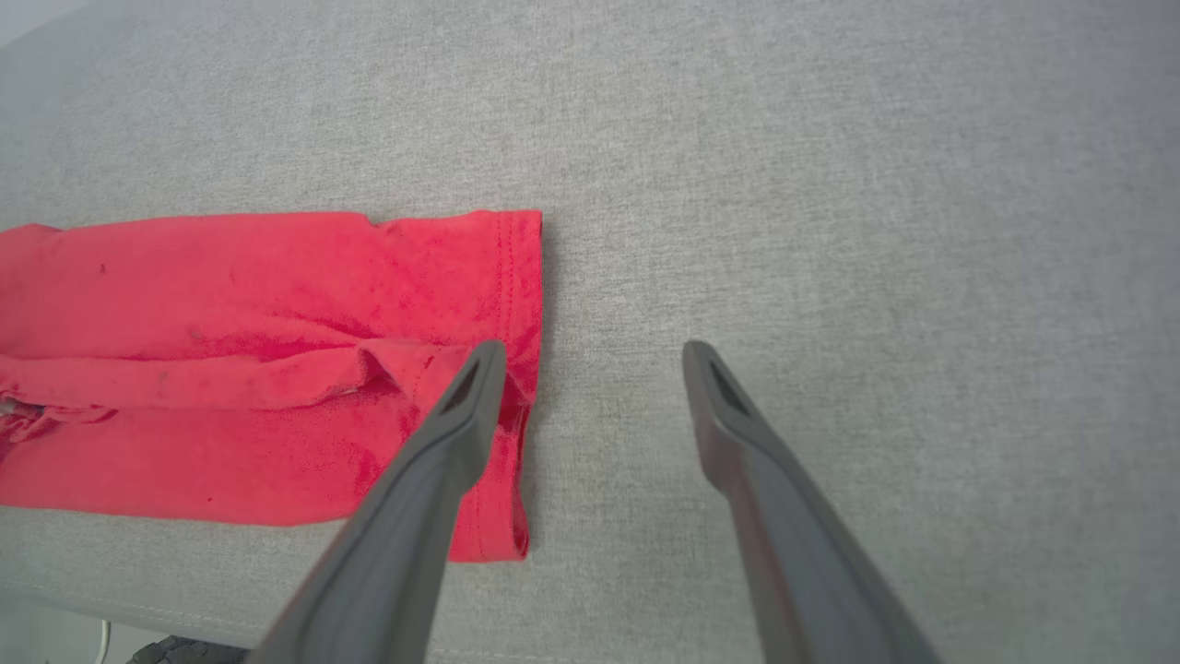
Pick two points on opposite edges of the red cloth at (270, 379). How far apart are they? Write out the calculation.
Actual size: about 13.5 cm
Edge pixels: (270, 215), (270, 524)
Apparent size = 524 - 215 = 309 px
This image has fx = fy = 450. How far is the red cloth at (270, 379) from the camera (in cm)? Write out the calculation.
Distance from the camera = focal length * actual size / apparent size = 450 * 13.5 / 309 = 19.7 cm
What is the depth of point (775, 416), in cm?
15.5
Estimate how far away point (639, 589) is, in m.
0.156
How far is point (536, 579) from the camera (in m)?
0.162
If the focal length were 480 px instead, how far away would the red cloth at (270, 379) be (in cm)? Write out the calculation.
Distance from the camera = focal length * actual size / apparent size = 480 * 13.5 / 309 = 21.0 cm
